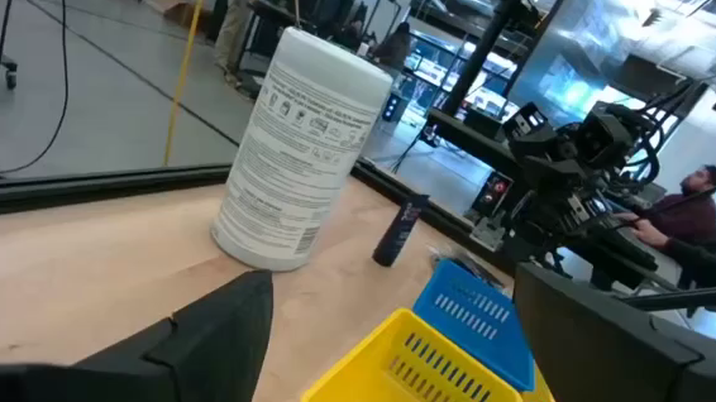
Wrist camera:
Measured from the camera, the surface at [199, 389] is 6.7cm away.
In this image, the depth of the surface at [296, 360] is roughly 31.3cm.
Seen from the camera, the surface at [296, 37] lies at a depth of 33.1cm.
As for the surface at [124, 82] and the surface at [524, 359], the farther away is the surface at [124, 82].
